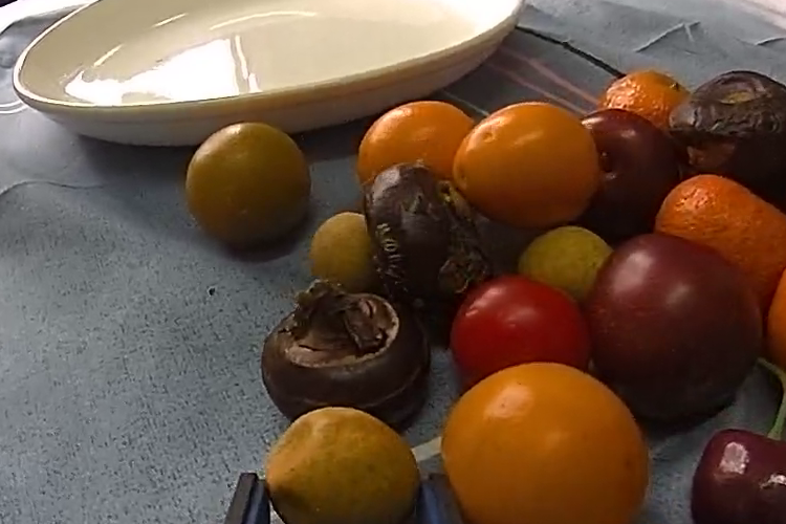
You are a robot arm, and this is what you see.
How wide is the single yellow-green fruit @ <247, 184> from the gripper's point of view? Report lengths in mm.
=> ~38 millimeters
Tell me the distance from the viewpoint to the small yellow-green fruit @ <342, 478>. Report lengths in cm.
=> ~11.0 centimeters
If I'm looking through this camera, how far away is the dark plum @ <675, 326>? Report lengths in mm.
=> ~115 millimeters
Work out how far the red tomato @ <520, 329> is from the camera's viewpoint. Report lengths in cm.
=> ~12.8 centimeters
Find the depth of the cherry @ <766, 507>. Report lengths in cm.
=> ~8.5 centimeters
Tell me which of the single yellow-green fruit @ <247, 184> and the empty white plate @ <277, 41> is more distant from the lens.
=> the empty white plate
